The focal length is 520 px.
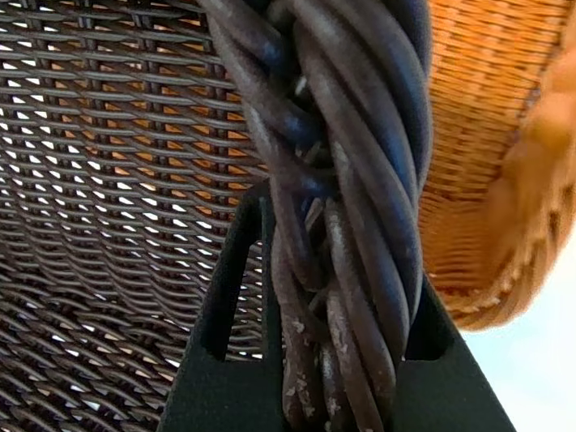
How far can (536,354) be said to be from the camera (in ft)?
1.02

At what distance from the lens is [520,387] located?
31.7 centimetres

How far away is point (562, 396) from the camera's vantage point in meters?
0.31

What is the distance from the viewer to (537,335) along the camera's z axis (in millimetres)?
310

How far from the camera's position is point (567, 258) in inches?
11.70
